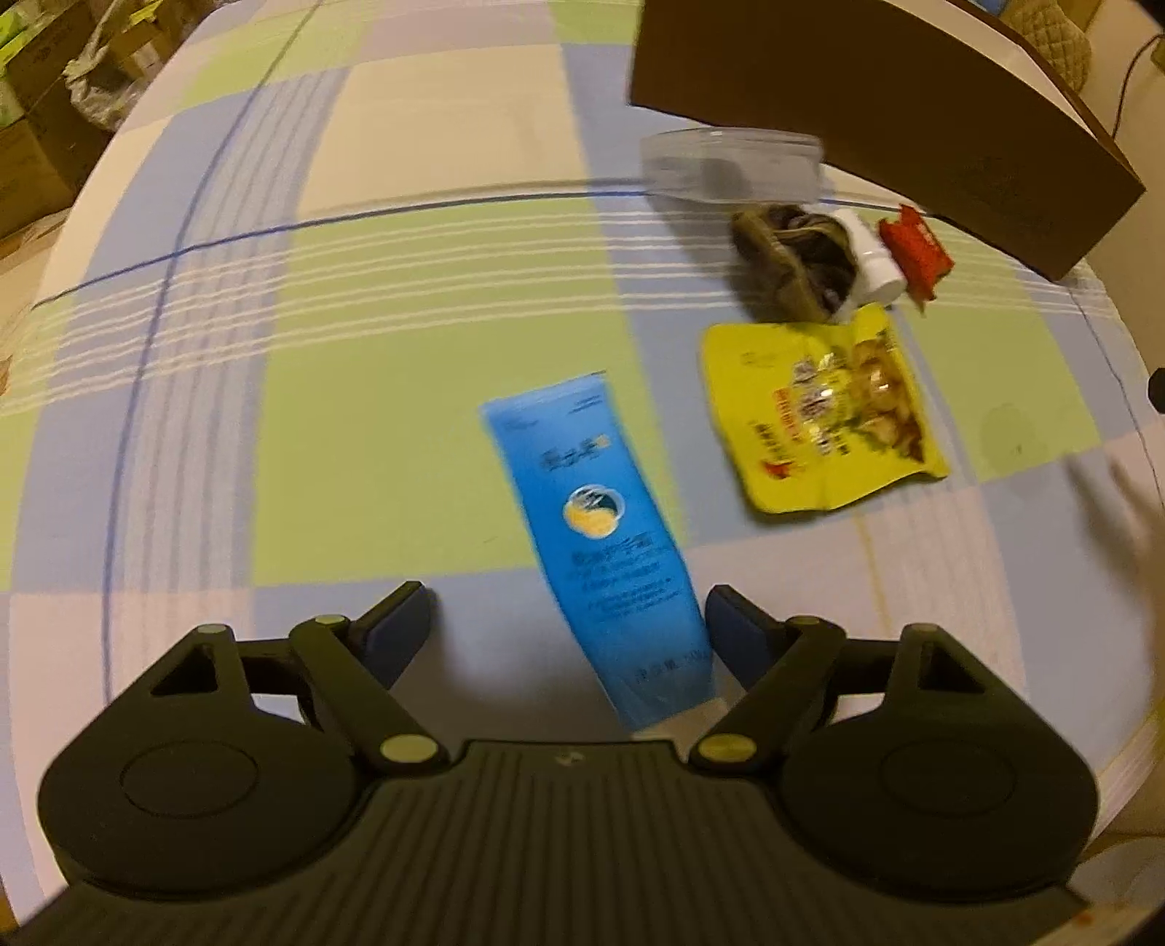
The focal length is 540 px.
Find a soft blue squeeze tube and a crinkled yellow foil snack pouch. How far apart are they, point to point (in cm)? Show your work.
Soft blue squeeze tube: at (598, 539), depth ≈ 17.1 cm
Crinkled yellow foil snack pouch: at (816, 415), depth ≈ 18.9 cm
Offset across the image ≈ 9.3 cm
Depth offset = 18.9 - 17.1 = 1.8 cm
Straight-line distance = √(offset across the image² + depth offset²) = √(9.3² + 1.8²) = 9.5 cm
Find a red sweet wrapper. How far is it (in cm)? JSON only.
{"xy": [918, 248], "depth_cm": 21.9}
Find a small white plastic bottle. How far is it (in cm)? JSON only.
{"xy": [874, 263], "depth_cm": 21.0}
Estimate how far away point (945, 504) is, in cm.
18.9
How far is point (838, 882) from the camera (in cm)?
3.6
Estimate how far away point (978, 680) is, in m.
0.066
